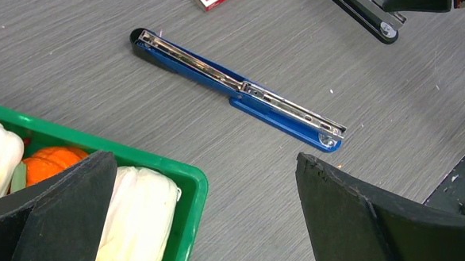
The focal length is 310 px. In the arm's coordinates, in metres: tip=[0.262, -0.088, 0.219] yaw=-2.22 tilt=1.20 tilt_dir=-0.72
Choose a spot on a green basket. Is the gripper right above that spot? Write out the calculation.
Green basket: at (188, 191)
Where the gripper would land: (175, 189)
Gap right in the picture ≈ 0.013 m
Gap up in the picture ≈ 0.000 m
Picture right, in the arm's axes = (cos(yaw), sin(yaw)) = (cos(-2.22), sin(-2.22)) = (-0.605, -0.797)
Picture up, in the arm's axes = (-sin(yaw), cos(yaw)) = (0.797, -0.605)
Move = gap right × picture right + gap up × picture up = 0.013 × (-0.605, -0.797) + 0.000 × (0.797, -0.605) = (-0.008, -0.010) m
New position = tip + move = (0.262, -0.088) + (-0.008, -0.010) = (0.254, -0.098) m
Length of the move = √((-0.008)² + (-0.010)²) = 0.013 m
Lined up (within 0.02 m)? 0.013 < 0.02, so yes
